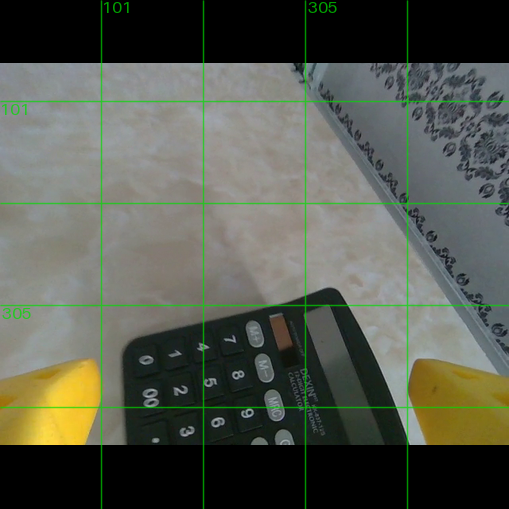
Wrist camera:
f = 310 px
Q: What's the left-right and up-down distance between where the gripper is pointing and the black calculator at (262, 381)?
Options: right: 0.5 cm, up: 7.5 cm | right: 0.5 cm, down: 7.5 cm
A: right: 0.5 cm, down: 7.5 cm
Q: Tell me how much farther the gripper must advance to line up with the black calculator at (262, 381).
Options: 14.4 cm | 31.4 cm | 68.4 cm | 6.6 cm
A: 6.6 cm
